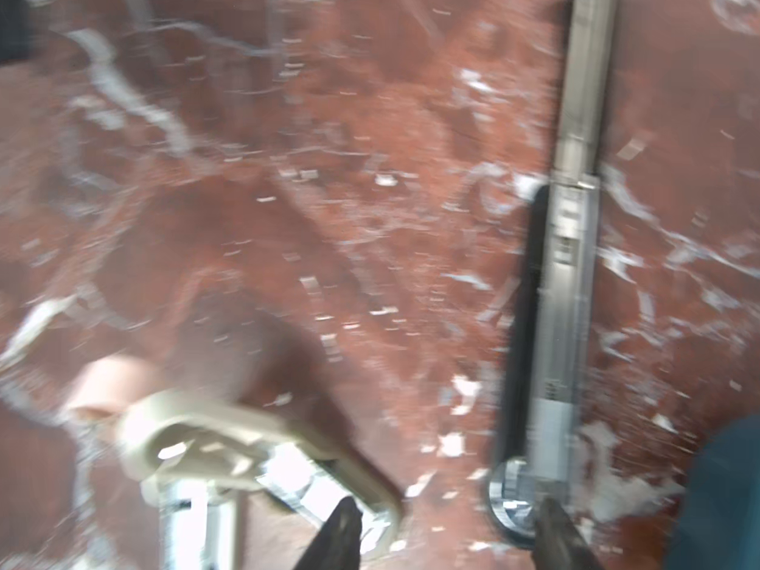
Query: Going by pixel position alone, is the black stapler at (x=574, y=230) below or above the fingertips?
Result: In the picture, the black stapler at (x=574, y=230) is above the fingertips.
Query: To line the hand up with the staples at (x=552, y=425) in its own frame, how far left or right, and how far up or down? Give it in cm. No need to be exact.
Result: The sideways and vertical offset from the gripper's axis to the staples at (x=552, y=425) is 4 cm right and 3 cm down.
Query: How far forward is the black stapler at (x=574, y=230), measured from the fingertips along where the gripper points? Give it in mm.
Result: 104 mm in the pointing direction.
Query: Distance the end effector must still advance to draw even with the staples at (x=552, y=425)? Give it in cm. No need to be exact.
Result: About 5 cm, forward only.
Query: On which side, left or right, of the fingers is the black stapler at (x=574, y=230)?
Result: Hmm, right.
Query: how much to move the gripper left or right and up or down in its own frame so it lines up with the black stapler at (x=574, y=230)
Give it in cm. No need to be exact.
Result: The gripper should go 6 cm right and 3 cm up.
